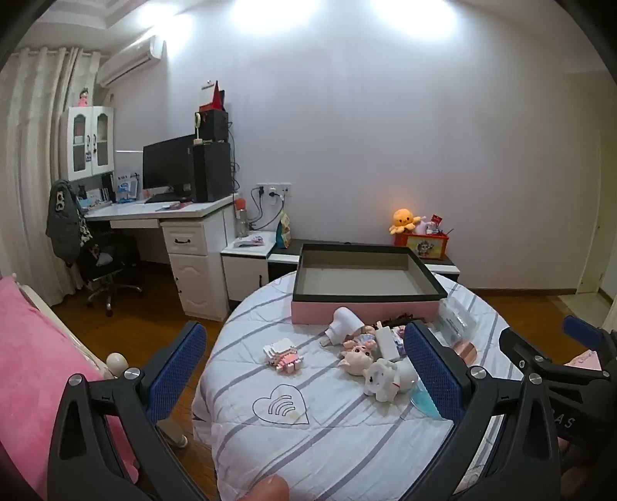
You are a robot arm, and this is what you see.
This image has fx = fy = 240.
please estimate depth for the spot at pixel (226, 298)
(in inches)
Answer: Somewhere near 60.0 in.
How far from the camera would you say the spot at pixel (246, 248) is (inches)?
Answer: Around 56.6 in.
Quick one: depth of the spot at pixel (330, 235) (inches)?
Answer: About 65.3 in from the camera.
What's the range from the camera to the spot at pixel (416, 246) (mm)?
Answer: The spot at pixel (416, 246) sits about 1370 mm away.
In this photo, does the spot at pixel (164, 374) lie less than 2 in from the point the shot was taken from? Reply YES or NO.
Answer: NO
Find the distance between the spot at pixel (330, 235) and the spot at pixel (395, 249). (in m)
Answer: Looks like 1.084 m.
